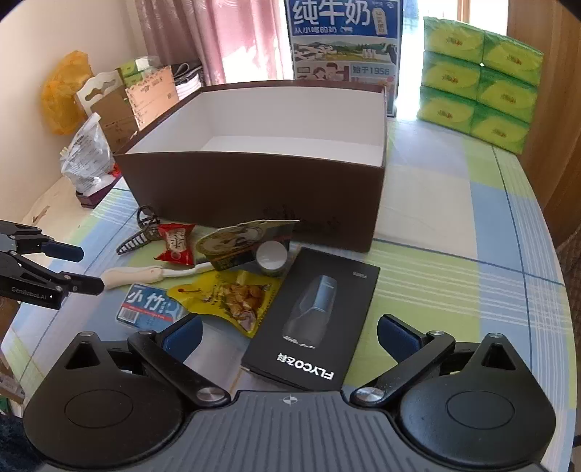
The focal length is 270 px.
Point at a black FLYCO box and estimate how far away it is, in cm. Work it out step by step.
Pixel: (315, 316)
Endpoints: (272, 303), (359, 335)
Span in the image = sqrt((359 - 272)^2 + (335 - 303)^2) = 93 px
Physical span: about 7.6 cm
Distance = focal length * physical span / span in the image = 270 * 7.6 / 93 = 22.1 cm
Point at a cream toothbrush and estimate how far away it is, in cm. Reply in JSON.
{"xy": [138, 274], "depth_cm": 29.7}
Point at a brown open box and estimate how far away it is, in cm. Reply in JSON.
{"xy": [254, 189], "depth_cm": 27.5}
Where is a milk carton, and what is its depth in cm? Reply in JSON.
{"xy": [344, 44], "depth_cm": 40.4}
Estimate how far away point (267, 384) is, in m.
0.221
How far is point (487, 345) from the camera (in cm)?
6.9
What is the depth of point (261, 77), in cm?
137.1
